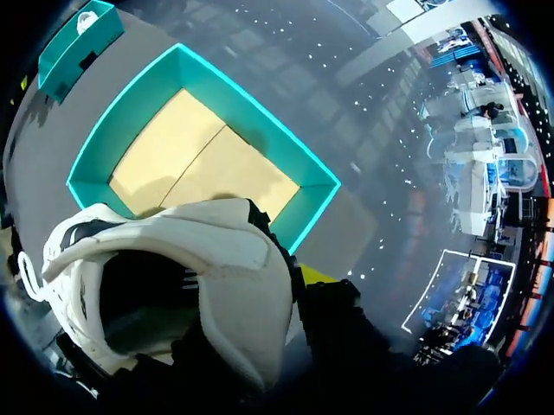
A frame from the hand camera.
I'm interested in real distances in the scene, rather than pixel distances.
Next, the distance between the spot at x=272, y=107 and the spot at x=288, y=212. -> About 24.0 centimetres
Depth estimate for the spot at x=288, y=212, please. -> About 36.0 centimetres
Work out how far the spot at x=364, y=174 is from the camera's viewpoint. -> About 47.7 centimetres
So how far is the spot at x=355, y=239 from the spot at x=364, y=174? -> About 18.7 centimetres
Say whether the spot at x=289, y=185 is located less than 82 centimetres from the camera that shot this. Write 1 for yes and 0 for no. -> 1
